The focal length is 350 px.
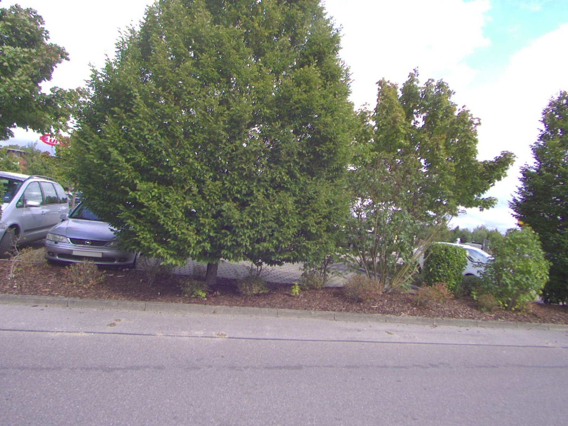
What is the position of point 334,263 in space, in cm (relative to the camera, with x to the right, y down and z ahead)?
(116, 113, 813)

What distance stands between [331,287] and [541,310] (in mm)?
4582

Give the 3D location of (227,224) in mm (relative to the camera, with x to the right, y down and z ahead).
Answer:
(-778, 157, 4815)

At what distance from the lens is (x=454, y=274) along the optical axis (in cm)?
824

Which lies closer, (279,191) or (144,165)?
(144,165)

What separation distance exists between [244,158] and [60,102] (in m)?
7.93

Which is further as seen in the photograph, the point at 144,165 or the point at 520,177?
the point at 520,177

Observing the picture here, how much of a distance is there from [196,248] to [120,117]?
1.94 metres

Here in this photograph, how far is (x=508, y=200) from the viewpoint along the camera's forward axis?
34.0ft

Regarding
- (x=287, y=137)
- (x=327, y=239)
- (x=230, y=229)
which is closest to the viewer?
(x=287, y=137)

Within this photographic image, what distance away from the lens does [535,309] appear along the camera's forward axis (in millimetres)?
7885

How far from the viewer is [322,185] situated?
5685 mm

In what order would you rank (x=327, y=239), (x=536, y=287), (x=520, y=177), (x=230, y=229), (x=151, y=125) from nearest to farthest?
(x=151, y=125) → (x=230, y=229) → (x=327, y=239) → (x=536, y=287) → (x=520, y=177)

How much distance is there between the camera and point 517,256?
7.65m

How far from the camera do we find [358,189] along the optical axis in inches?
254

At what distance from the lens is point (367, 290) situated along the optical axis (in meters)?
6.53

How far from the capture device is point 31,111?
9.51 m

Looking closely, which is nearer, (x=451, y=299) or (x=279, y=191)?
(x=279, y=191)

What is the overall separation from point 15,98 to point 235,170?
7153 mm

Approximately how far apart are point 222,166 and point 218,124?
1.85 feet

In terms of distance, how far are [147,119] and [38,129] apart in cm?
702

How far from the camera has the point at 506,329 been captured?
6800 mm

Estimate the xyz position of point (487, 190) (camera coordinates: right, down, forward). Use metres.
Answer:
(6.83, -0.71, 11.99)
